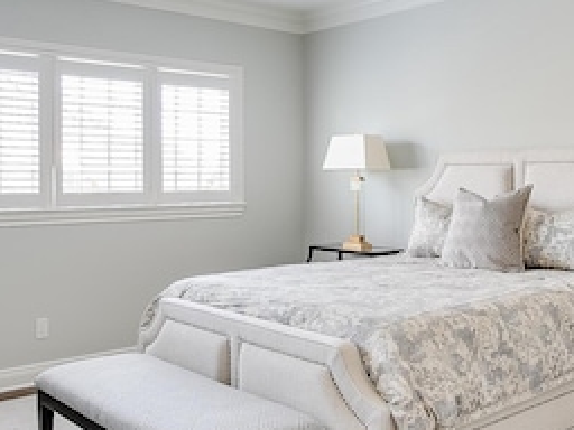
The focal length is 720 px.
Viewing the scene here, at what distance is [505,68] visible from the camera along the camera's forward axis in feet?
15.1

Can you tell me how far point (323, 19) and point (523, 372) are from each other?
366 centimetres

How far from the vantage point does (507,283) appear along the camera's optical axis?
340 centimetres

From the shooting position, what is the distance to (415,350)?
8.24 feet

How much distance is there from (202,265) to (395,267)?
6.11 ft

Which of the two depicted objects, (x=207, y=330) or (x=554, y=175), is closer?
(x=207, y=330)

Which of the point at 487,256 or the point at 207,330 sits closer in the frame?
the point at 207,330

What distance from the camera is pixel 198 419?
2.32 metres

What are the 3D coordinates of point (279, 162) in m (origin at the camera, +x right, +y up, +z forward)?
(-0.07, 0.44, 5.86)

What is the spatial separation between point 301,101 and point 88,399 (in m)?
3.82

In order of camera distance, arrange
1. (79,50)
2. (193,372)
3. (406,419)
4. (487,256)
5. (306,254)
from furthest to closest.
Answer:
1. (306,254)
2. (79,50)
3. (487,256)
4. (193,372)
5. (406,419)

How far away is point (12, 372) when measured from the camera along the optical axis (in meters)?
4.40

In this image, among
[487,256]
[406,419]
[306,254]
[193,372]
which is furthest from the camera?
[306,254]

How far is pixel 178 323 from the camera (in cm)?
324

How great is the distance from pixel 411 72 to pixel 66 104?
2.41 meters

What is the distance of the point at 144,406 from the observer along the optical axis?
246 cm

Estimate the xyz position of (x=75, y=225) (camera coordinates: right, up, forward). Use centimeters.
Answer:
(-139, -6, 467)

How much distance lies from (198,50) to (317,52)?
1092 millimetres

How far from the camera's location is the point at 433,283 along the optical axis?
11.2 feet

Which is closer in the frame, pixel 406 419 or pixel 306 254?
pixel 406 419

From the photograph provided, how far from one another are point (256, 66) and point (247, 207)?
112 cm

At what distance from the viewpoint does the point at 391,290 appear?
10.5 feet

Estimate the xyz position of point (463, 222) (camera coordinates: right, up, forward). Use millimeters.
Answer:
(958, -38, 3965)
